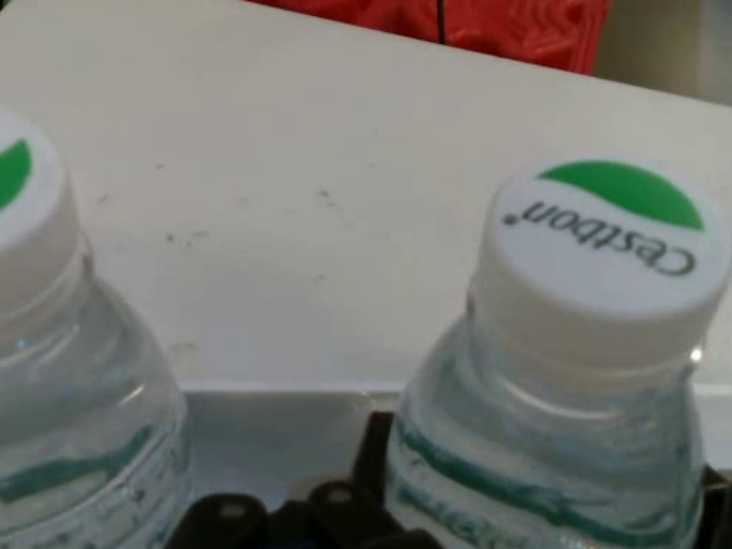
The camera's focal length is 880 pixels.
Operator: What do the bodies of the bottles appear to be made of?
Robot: The bodies of the bottles appear to be made of clear plastic.
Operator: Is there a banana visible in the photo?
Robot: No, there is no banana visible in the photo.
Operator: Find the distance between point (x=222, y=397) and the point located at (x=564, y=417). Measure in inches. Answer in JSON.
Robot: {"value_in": 4.8}
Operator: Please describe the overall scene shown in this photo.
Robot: Two clear bottles with white caps bearing green markings stand in the foreground, with black parts visible between them at the bottom edge. Behind them is a pale surface with a few small dark marks. A bright red object is partly visible at the top.
